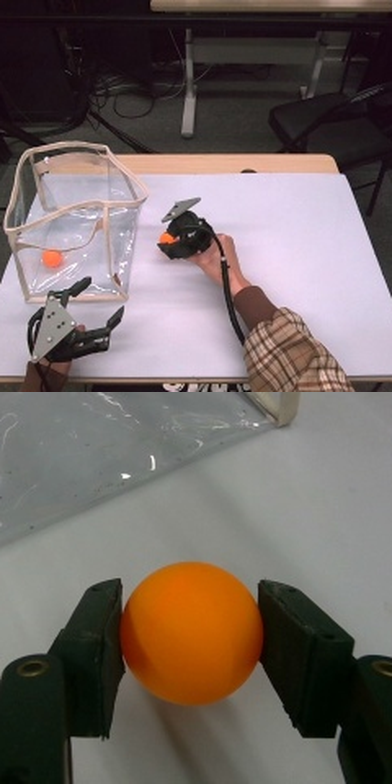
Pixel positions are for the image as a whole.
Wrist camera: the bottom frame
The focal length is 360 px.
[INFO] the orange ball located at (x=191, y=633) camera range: 7.6 centimeters.
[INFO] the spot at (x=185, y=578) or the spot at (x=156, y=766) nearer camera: The spot at (x=185, y=578).
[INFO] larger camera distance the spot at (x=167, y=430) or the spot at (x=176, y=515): The spot at (x=167, y=430).
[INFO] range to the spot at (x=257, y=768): 12.0 centimeters.
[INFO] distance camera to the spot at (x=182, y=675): 7.8 centimeters.
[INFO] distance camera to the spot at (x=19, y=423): 17.8 centimeters.
